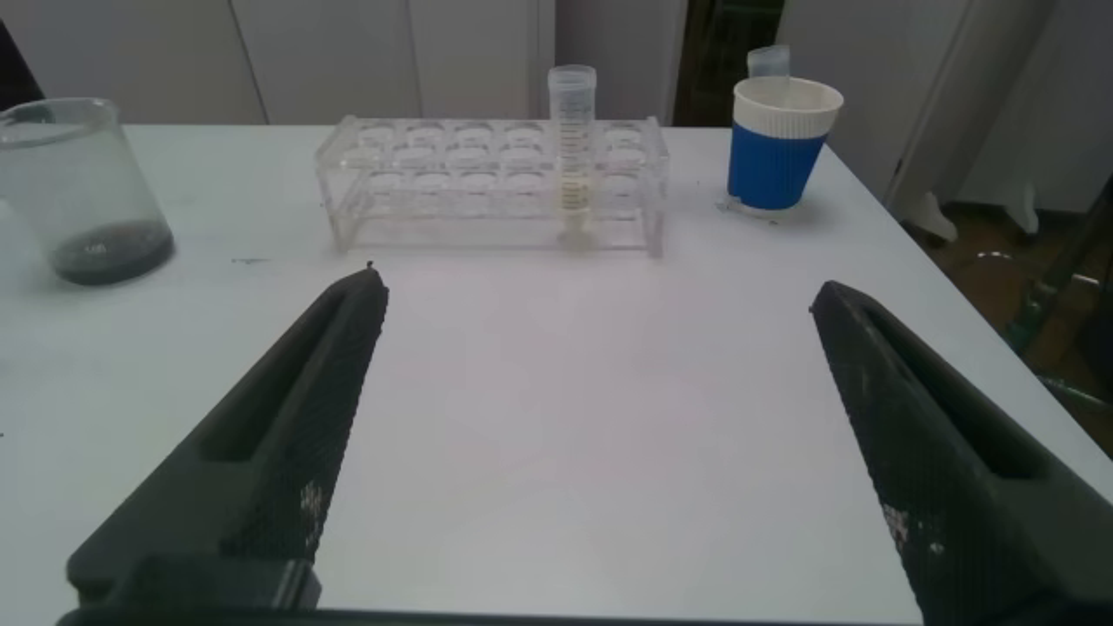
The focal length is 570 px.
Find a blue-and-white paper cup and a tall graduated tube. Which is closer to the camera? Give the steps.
Blue-and-white paper cup: pixel (767, 127), depth ≈ 40.7 cm
Tall graduated tube: pixel (569, 77), depth ≈ 35.8 cm
Comparison: 35.8 < 40.7
Closer to the camera: tall graduated tube
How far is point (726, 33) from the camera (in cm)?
263.2
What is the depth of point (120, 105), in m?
1.236
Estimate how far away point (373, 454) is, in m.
0.281
